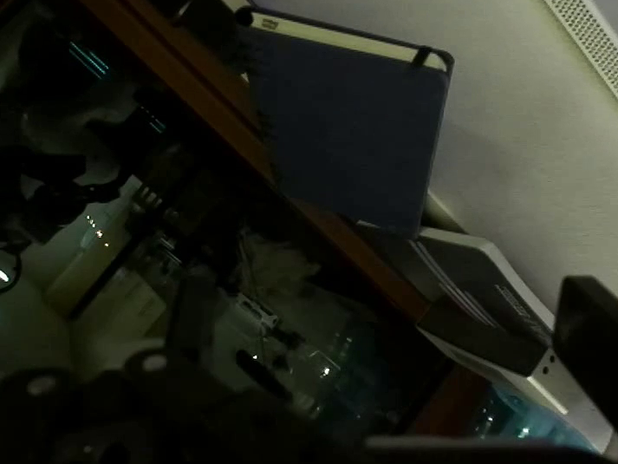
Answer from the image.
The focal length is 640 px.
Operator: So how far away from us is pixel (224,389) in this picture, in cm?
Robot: around 10.1 centimeters
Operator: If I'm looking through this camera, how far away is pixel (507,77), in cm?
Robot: around 53.5 centimeters
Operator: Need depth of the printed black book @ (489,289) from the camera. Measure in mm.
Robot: around 530 millimeters
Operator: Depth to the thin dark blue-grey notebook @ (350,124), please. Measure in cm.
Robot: around 45.8 centimeters
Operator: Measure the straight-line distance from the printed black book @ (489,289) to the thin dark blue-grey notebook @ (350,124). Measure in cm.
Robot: around 18.5 centimeters
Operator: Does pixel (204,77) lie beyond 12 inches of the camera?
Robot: yes
